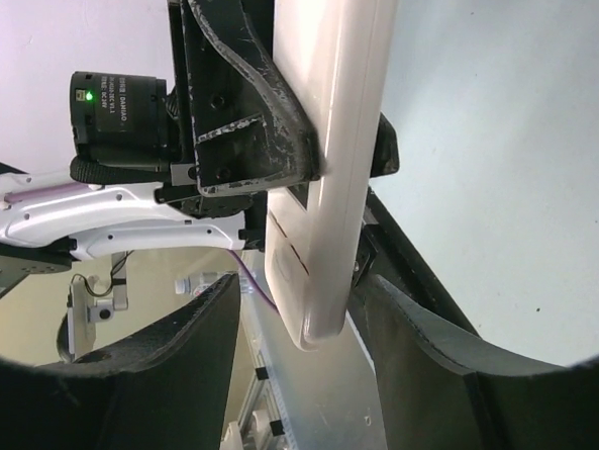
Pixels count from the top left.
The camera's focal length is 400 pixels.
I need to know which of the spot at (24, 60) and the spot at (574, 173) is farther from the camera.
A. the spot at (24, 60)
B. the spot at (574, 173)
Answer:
A. the spot at (24, 60)
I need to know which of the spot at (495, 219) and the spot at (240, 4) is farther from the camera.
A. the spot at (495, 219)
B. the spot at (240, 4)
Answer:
A. the spot at (495, 219)
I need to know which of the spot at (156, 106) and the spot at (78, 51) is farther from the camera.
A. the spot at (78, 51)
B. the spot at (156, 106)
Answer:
A. the spot at (78, 51)
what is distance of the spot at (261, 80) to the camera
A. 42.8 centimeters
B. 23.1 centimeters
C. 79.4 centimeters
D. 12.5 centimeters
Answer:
D. 12.5 centimeters
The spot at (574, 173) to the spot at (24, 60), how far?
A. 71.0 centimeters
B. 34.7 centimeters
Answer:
A. 71.0 centimeters
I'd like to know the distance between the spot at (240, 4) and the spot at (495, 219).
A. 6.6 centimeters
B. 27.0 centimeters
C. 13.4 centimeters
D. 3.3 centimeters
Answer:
B. 27.0 centimeters
